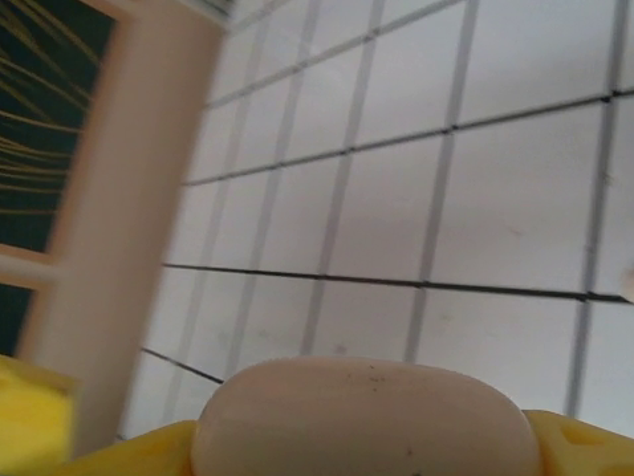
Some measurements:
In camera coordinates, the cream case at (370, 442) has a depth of 6.9 cm.
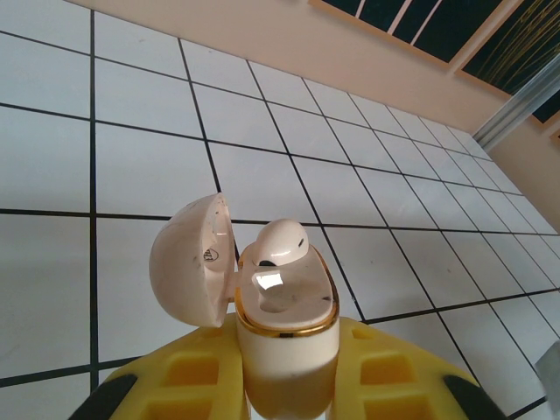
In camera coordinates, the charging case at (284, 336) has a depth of 6.6 cm.
